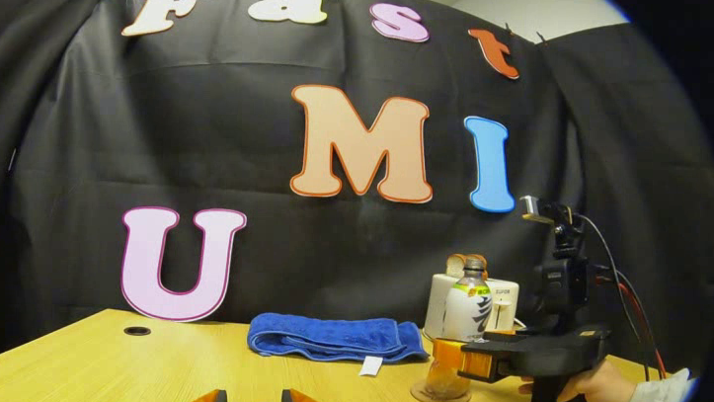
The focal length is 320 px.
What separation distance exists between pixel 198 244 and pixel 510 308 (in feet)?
2.28

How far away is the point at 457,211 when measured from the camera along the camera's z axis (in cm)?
77.6

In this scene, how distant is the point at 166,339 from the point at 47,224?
44.5cm

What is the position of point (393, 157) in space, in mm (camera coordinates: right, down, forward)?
(95, -123, 785)

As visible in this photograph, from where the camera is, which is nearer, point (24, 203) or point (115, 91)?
point (24, 203)

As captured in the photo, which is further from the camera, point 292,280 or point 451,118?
point 451,118

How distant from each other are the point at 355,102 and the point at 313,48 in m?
0.23

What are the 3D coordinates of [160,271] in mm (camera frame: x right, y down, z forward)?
(-465, 183, 631)

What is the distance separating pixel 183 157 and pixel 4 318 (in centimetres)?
66.5

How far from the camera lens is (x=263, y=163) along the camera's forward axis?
73.7 cm

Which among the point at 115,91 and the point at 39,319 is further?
the point at 115,91

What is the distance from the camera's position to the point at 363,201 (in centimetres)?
76.0

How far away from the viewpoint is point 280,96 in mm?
779

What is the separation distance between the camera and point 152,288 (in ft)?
1.95

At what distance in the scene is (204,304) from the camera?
61.4cm

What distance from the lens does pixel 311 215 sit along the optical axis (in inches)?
28.87

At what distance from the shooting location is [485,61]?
92.0cm

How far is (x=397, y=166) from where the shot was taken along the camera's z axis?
2.563 ft

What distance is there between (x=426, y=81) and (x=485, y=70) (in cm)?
25.0

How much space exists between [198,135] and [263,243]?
358 millimetres

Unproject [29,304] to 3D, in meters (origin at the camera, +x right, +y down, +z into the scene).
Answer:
(-0.751, 0.248, 0.399)
